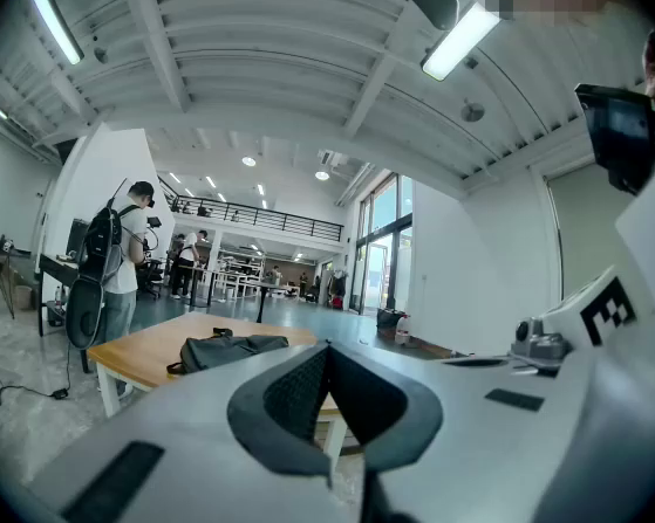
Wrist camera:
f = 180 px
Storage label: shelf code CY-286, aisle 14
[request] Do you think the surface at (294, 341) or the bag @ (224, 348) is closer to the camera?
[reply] bag @ (224, 348)
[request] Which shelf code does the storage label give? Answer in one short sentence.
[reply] The shelf code is CY-286.
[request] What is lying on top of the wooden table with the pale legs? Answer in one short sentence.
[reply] A dark bag is lying on the wooden table.
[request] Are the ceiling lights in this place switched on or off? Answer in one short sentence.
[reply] The ceiling lights are switched on.
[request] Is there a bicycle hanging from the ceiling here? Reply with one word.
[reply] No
